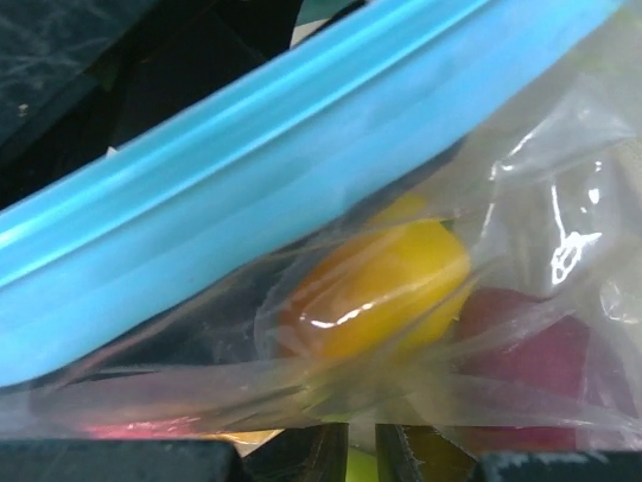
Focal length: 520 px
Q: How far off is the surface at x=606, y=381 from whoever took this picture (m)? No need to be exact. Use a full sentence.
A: In this image, the depth of the surface at x=606, y=381 is roughly 0.16 m.
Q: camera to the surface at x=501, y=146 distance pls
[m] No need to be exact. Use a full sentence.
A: From where the picture was taken, the surface at x=501, y=146 is about 0.17 m away.
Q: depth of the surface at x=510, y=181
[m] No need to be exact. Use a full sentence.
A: From where the picture was taken, the surface at x=510, y=181 is about 0.17 m away.
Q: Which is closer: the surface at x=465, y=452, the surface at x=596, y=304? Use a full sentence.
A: From the camera's viewpoint, the closer of the surface at x=465, y=452 and the surface at x=596, y=304 is the surface at x=465, y=452.
